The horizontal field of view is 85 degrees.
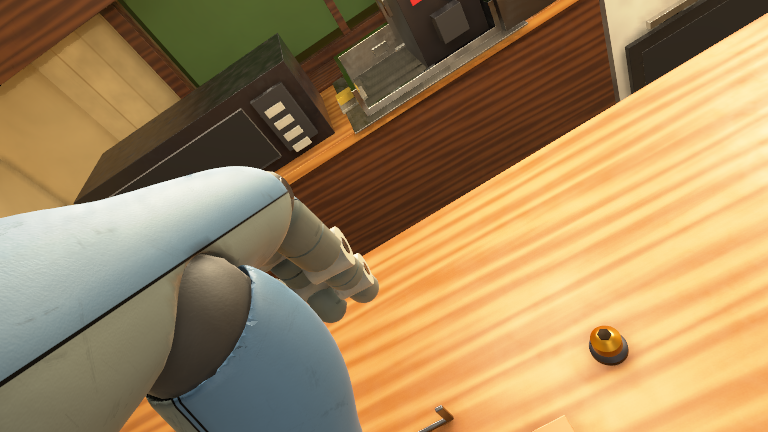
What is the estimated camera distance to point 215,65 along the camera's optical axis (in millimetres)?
2124

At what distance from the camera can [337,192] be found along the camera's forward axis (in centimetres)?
175.1

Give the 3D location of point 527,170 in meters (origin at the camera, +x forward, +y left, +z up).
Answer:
(1.023, -0.346, 0.110)

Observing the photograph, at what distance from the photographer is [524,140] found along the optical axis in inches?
72.20

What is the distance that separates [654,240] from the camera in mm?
759

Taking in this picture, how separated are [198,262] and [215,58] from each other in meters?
2.286

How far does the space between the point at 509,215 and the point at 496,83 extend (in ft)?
2.846

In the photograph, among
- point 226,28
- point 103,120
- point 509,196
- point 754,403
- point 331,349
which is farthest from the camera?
point 103,120

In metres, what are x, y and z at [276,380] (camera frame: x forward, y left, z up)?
(0.111, 0.028, -0.043)

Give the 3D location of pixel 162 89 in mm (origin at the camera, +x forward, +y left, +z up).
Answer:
(2258, 1180, 674)

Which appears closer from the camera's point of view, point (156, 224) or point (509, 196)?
point (156, 224)

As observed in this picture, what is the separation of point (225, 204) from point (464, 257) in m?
0.843

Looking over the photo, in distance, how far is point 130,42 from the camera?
6.487ft

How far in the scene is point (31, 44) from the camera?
1699 mm

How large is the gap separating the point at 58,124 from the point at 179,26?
0.938 m

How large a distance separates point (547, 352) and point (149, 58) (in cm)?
216.2

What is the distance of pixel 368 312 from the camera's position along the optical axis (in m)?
0.973

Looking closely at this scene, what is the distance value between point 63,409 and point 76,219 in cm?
4.0

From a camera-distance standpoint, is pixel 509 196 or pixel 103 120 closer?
pixel 509 196

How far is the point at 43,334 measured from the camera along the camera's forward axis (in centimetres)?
7.0

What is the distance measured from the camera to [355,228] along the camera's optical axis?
1884 millimetres

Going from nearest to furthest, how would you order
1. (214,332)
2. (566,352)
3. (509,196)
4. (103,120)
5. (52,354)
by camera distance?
(52,354) → (214,332) → (566,352) → (509,196) → (103,120)

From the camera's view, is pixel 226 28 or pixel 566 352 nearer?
pixel 566 352
